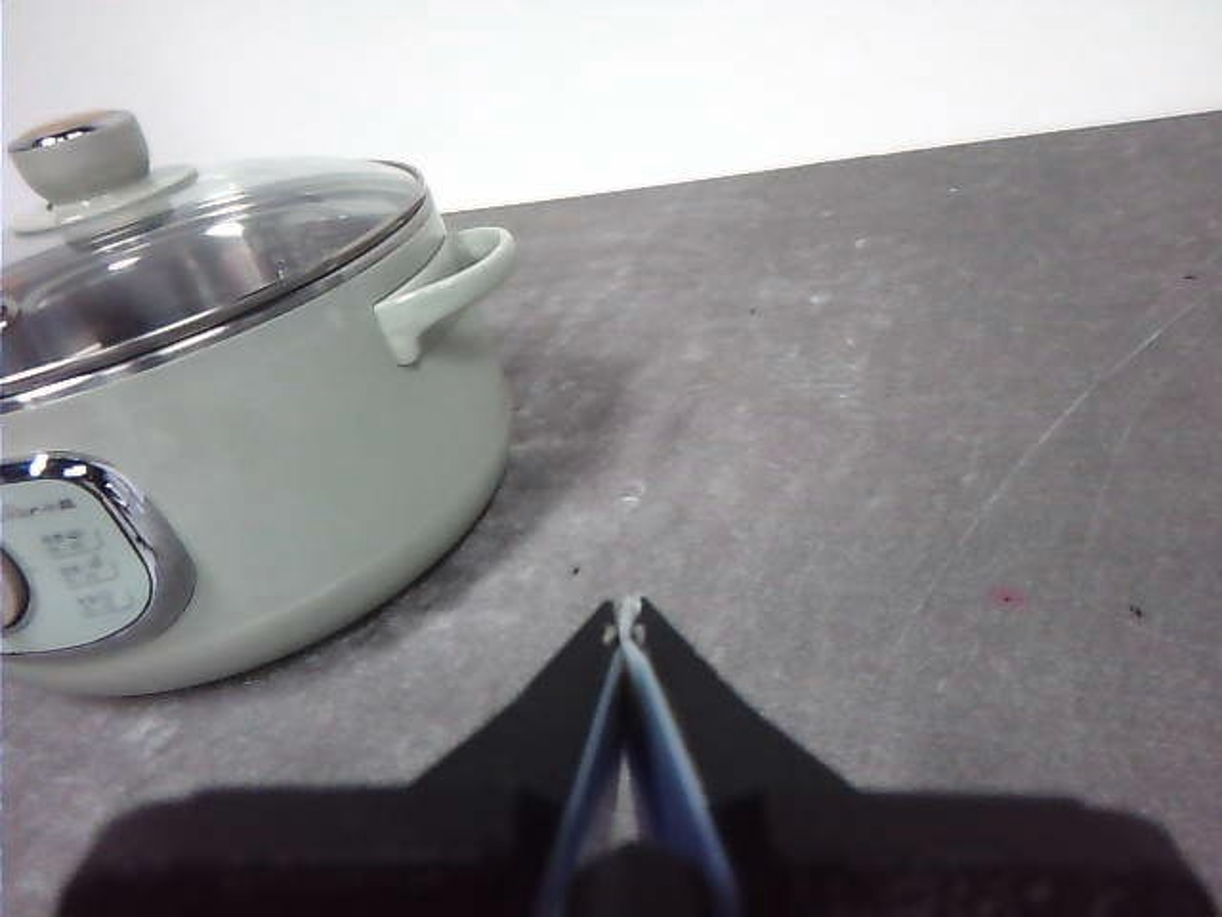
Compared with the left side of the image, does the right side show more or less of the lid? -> less
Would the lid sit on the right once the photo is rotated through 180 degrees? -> yes
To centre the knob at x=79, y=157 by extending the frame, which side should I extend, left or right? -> left
